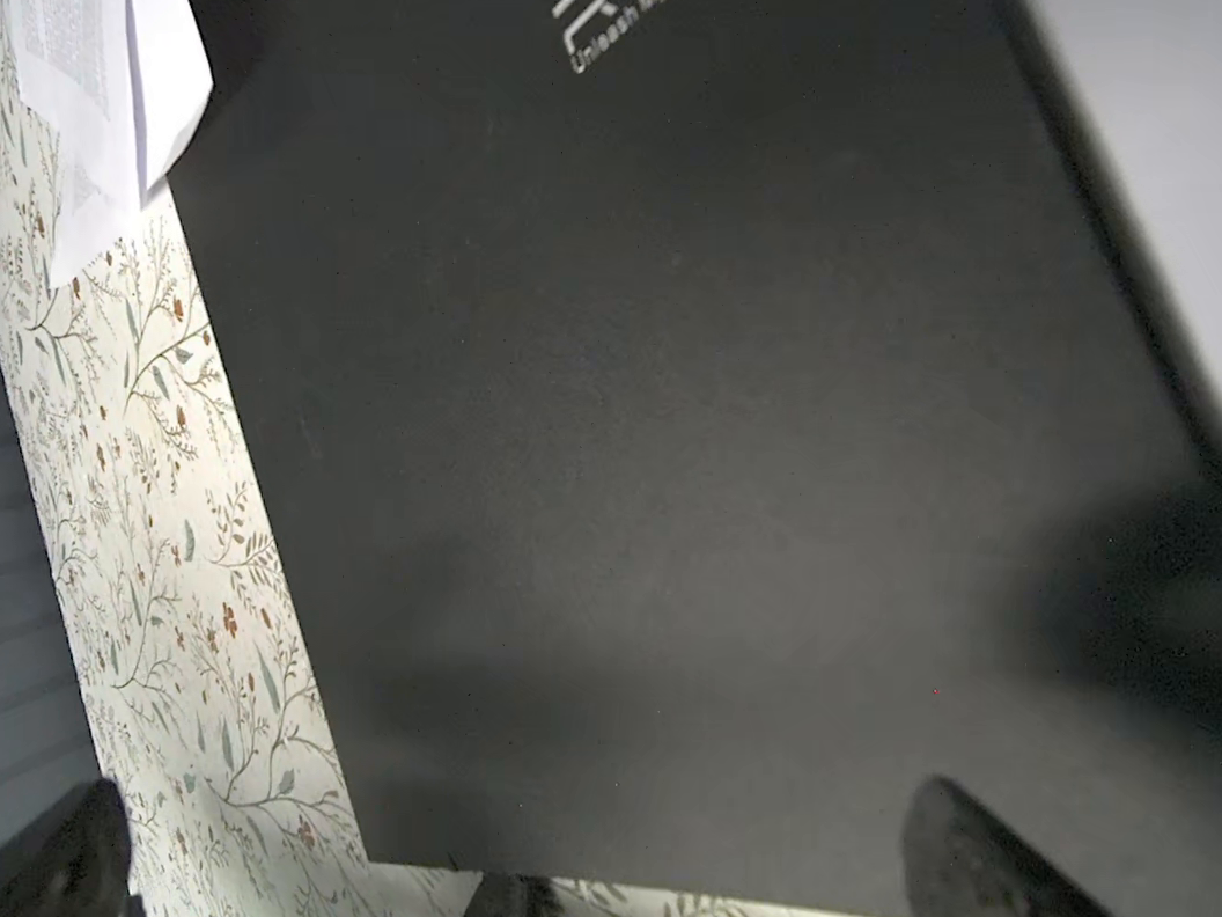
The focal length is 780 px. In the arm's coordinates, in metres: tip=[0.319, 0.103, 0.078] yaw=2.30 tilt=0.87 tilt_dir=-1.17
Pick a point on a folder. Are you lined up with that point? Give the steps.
Folder: at (652, 423)
Where the gripper would land, going straight down: (798, 622)
Offset right in the image ≈ -0.032 m
Offset up in the image ≈ 0.029 m
Image right, in the arm's axes = (cos(yaw), sin(yaw)) = (cos(2.30), sin(2.30)) = (-0.666, 0.746)
Image up, in the arm's axes = (-sin(yaw), cos(yaw)) = (-0.746, -0.666)
Move = offset right × image right + offset up × image up = -0.032 × (-0.666, 0.746) + 0.029 × (-0.746, -0.666) = (0.000, -0.043) m
Goal = tip + move = (0.319, 0.103) + (0.000, -0.043) = (0.319, 0.060) m
Distance to move = √(0.000² + (-0.043)²) = 0.043 m
Lined up (within 0.02 m)? 0.043 ≥ 0.02, so no
